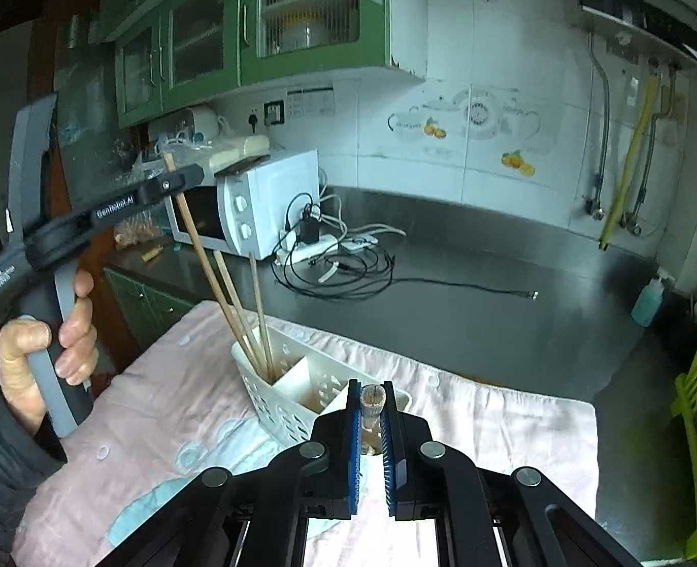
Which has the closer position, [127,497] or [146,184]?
[146,184]

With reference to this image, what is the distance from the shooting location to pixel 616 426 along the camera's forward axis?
334 millimetres

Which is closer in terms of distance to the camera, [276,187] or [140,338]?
[276,187]

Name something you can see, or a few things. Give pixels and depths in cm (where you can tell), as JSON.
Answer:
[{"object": "holder", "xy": [286, 403], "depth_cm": 27.2}, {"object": "pink cloth", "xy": [494, 413], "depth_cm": 38.5}, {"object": "white microwave", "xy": [261, 205], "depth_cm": 73.9}, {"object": "blue soap bottle", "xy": [649, 302]}, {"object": "steel counter", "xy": [469, 296], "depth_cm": 66.4}, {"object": "short wooden utensil handle", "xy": [372, 403], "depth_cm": 10.3}]

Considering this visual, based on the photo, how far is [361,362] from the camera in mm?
488

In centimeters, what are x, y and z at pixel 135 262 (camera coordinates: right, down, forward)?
(-73.8, -9.0, 90.2)

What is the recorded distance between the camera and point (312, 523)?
272 mm

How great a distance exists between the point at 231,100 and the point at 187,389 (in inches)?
41.26

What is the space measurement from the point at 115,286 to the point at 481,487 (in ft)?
4.455

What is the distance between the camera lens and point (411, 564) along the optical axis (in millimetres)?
223

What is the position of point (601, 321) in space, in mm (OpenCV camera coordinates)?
(607, 76, 568)

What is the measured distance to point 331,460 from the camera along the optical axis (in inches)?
3.01

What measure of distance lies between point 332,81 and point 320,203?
40.2cm

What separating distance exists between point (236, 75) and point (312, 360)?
690 millimetres

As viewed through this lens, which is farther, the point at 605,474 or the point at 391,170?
the point at 391,170

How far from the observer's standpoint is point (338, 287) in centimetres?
70.7

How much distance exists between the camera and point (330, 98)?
0.854m

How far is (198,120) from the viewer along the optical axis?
2.993 ft
